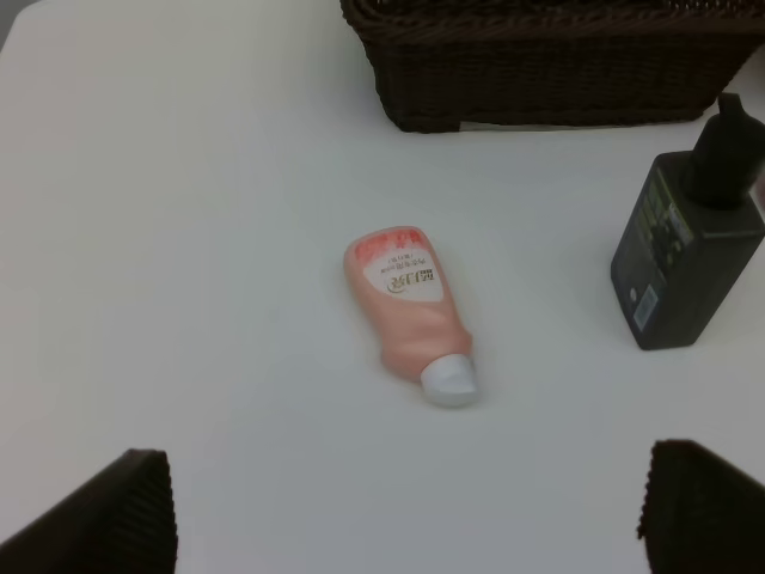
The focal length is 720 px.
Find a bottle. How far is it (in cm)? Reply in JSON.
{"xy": [395, 272], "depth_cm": 41.6}
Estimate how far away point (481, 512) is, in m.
0.363
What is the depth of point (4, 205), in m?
0.475
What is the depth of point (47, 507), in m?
0.361
